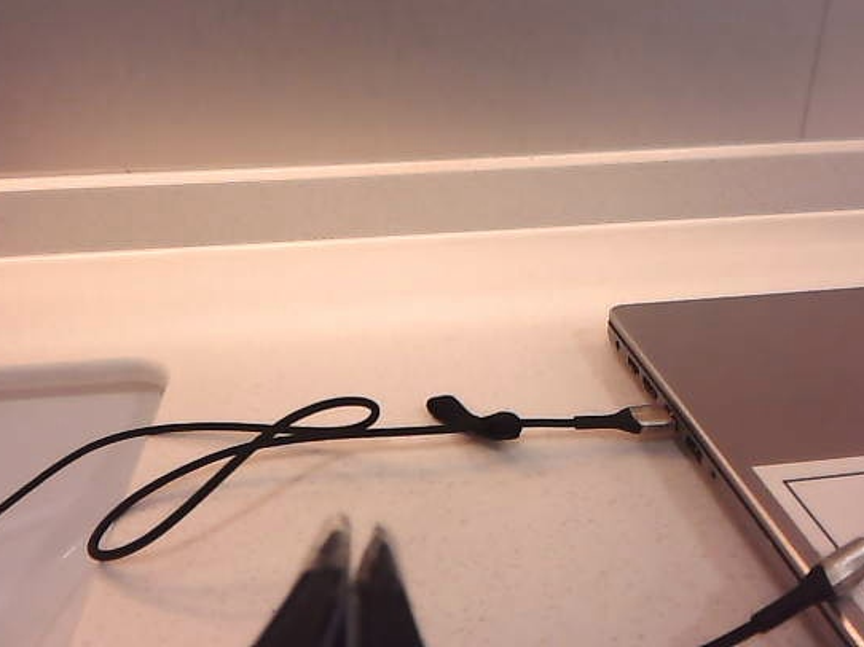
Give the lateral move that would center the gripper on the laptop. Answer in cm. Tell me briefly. Looks like 17.0 centimetres right.
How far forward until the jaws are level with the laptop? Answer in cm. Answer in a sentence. I'd say 18.8 centimetres.
